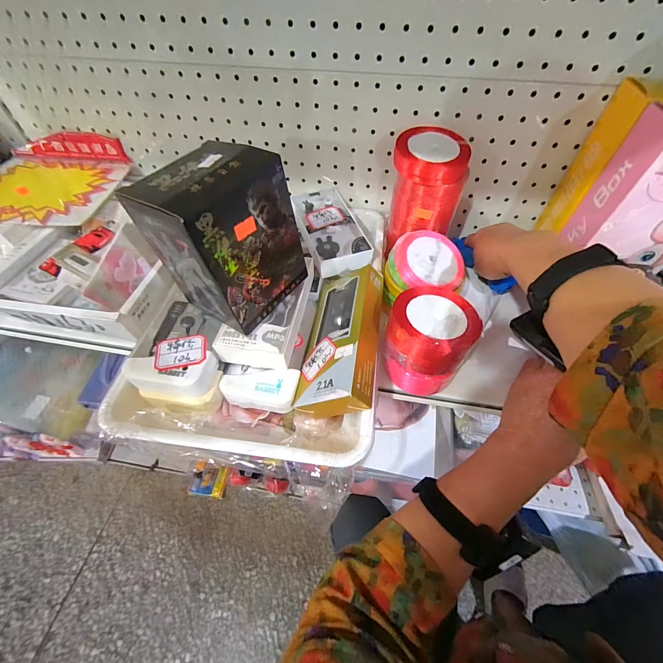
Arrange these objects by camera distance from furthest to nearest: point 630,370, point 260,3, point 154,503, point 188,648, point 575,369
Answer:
point 154,503
point 188,648
point 260,3
point 575,369
point 630,370

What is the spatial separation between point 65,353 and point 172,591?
718 millimetres

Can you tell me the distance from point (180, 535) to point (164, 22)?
1187 mm

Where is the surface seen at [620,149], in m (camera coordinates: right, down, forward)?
(0.293, -0.185, 0.315)

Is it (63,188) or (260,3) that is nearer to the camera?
(260,3)

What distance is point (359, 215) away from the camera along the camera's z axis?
49.2cm

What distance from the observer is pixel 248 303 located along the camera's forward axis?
28.9 centimetres

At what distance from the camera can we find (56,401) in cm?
66.5

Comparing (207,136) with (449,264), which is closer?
(449,264)

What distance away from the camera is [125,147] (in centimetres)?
48.1

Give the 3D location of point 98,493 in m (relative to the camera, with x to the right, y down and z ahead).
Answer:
(-0.758, 0.529, 1.013)

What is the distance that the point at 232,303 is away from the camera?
0.889 feet

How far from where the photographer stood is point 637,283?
0.210 m

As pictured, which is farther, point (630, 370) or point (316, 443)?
point (316, 443)

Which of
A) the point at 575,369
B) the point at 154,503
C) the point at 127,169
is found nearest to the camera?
the point at 575,369

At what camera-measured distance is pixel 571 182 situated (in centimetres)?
38.6

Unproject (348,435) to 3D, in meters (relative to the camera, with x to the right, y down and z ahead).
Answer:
(0.017, 0.105, 0.313)

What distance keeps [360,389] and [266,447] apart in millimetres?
98

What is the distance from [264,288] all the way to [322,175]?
26.0 centimetres

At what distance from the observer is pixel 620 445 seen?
0.182m

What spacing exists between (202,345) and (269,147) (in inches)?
12.18

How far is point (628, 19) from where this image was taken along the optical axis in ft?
0.962

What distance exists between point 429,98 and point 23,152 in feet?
2.070
